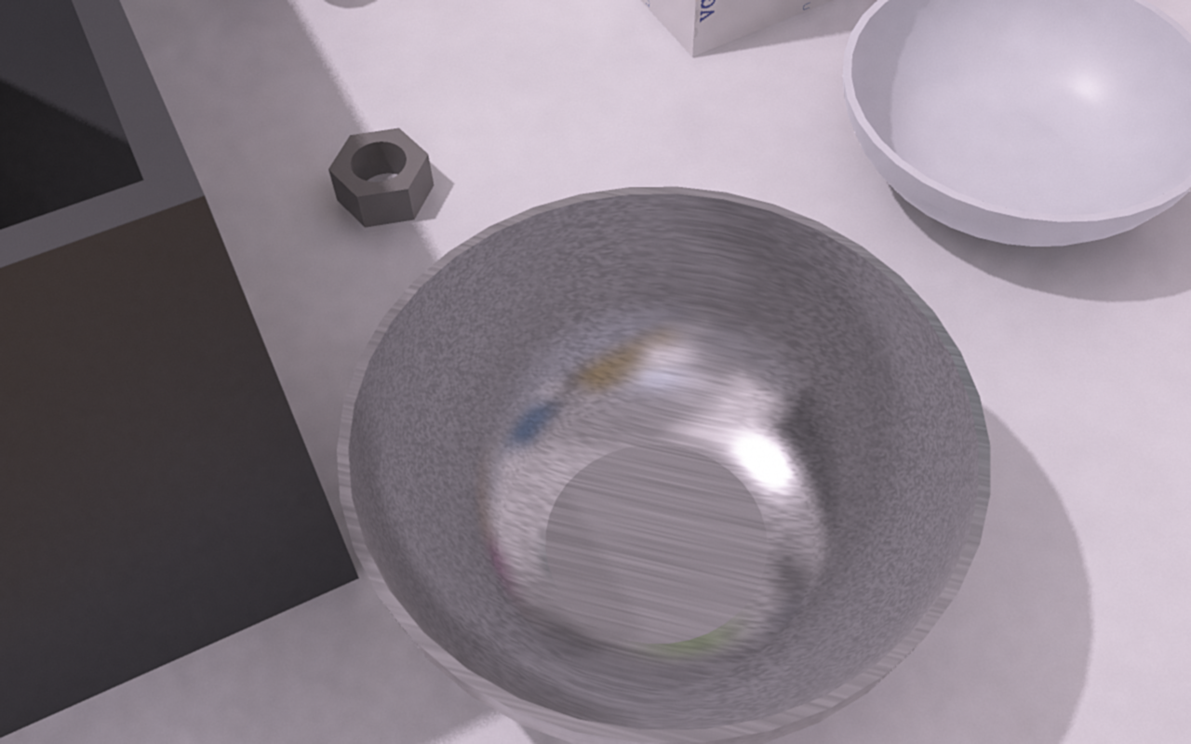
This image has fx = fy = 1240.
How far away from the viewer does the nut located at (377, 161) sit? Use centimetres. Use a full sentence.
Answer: Looking through the camera, the nut located at (377, 161) is about 47.0 cm away.
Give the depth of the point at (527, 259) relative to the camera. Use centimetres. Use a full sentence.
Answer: From the viewpoint of this photo, the point at (527, 259) is 37.9 cm away.
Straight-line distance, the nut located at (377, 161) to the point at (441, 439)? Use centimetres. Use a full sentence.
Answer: Measured in 3D, the distance from the nut located at (377, 161) to the point at (441, 439) is 14.4 cm.
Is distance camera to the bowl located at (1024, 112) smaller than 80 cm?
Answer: yep
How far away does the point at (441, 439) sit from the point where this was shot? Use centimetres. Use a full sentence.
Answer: Seen from the camera, the point at (441, 439) lies at a depth of 37.3 cm.
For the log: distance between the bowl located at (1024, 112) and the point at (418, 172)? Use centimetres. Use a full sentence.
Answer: The actual distance between the bowl located at (1024, 112) and the point at (418, 172) is close to 23.6 cm.
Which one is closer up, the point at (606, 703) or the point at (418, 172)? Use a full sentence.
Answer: Comparing how far the point at (606, 703) and the point at (418, 172) are from the camera, the nearer is the point at (606, 703).
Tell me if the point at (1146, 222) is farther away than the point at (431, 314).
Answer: yep
